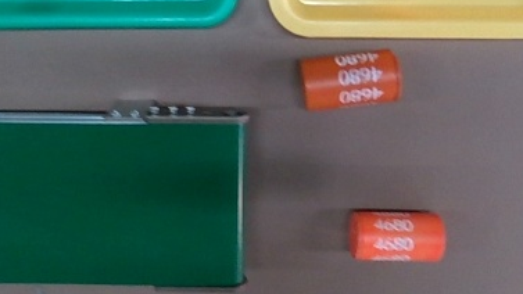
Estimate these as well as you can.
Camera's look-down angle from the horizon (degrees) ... 72
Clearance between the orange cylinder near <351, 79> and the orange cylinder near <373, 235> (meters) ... 0.11
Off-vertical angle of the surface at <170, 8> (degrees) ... 33
